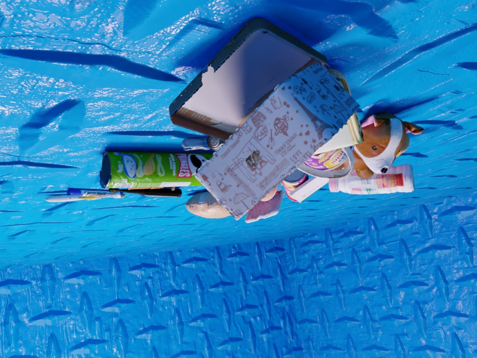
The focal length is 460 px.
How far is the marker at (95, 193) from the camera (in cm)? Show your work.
Opposite edges: (67, 192), (124, 195)
Real size parallel to the image plane ≈ 13.9 cm
Size in pixels = √((124 - 67)² + (195 - 192)²) = 57 px
Distance = focal length · real size / size in pixels = 460 · 13.9 / 57 = 112.2 cm
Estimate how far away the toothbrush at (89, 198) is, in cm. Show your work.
Opposite edges: (45, 199), (124, 194)
Real size parallel to the image plane ≈ 19.5 cm
Size in pixels = √((124 - 45)² + (199 - 194)²) = 79 px
Distance = focal length · real size / size in pixels = 460 · 19.5 / 79 = 113.5 cm
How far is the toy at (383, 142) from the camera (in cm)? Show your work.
Opposite edges: (400, 119), (354, 172)
Real size parallel to the image plane ≈ 14.2 cm
Size in pixels = √((400 - 354)² + (172 - 119)²) = 70 px
Distance = focal length · real size / size in pixels = 460 · 14.2 / 70 = 93.3 cm
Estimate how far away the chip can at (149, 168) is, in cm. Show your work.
Opposite edges: (103, 158), (208, 159)
Real size parallel to the image plane ≈ 20.5 cm
Size in pixels = √((208 - 103)² + (159 - 158)²) = 105 px
Distance = focal length · real size / size in pixels = 460 · 20.5 / 105 = 89.8 cm
